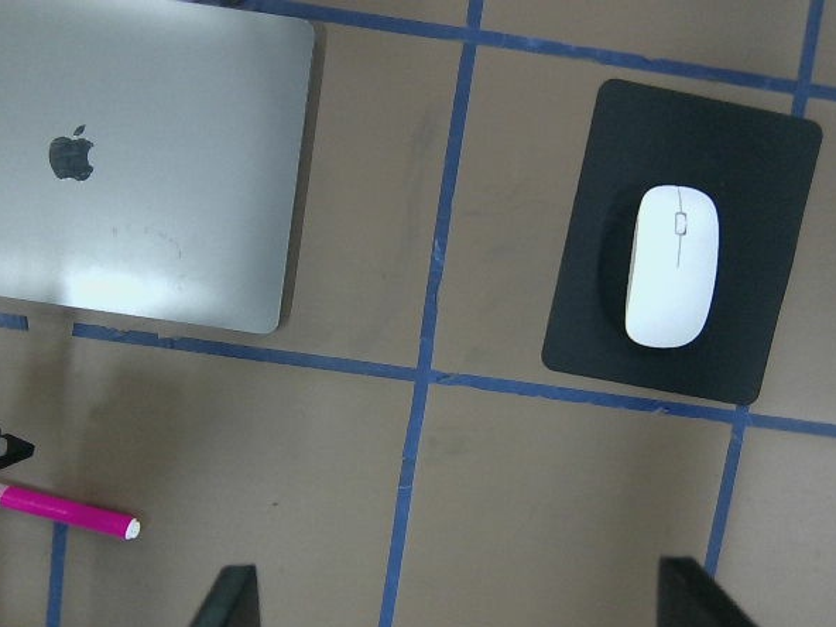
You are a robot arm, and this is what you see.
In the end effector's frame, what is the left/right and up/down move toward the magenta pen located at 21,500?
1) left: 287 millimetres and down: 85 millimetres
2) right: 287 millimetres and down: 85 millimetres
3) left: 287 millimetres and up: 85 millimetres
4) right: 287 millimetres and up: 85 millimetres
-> 1) left: 287 millimetres and down: 85 millimetres
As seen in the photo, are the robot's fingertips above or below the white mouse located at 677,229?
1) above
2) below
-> 2) below
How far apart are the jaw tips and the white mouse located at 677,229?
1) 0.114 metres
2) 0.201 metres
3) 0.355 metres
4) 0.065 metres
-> 3) 0.355 metres
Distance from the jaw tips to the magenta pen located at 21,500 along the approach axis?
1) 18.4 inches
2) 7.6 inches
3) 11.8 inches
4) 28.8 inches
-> 3) 11.8 inches
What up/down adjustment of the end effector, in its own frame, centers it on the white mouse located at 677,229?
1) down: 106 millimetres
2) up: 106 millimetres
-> 2) up: 106 millimetres
